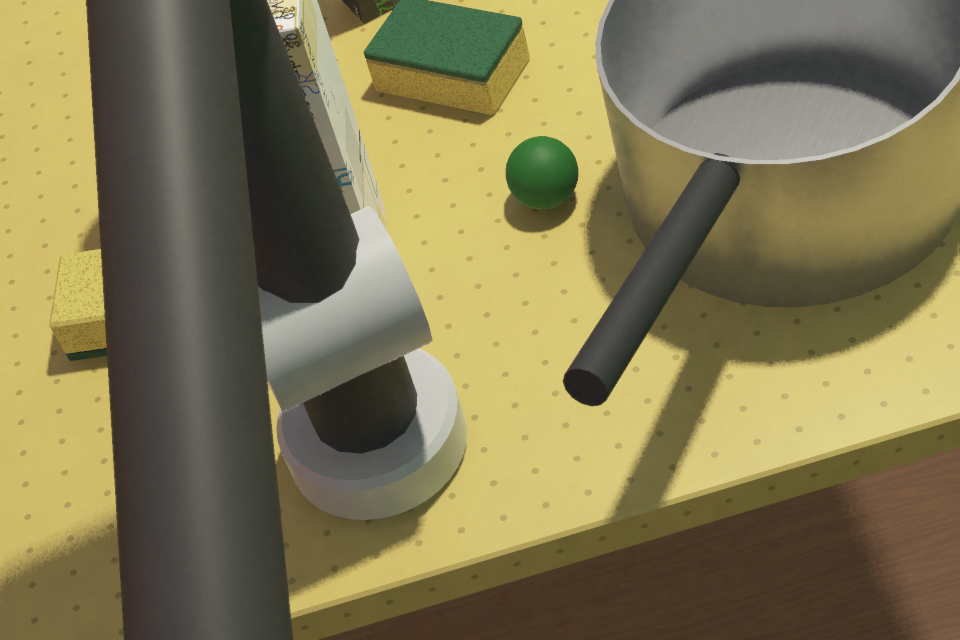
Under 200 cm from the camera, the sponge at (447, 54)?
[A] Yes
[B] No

A

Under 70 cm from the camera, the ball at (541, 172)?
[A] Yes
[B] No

B

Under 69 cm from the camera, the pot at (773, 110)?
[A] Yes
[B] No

B

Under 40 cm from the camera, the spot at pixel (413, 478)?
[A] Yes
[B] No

B

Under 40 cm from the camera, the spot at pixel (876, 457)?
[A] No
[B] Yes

A

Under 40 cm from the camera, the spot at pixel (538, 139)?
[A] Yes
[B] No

B

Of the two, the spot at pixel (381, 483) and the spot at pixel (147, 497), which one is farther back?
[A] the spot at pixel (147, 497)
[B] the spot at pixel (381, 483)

B

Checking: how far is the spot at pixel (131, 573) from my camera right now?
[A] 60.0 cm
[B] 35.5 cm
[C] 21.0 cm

A

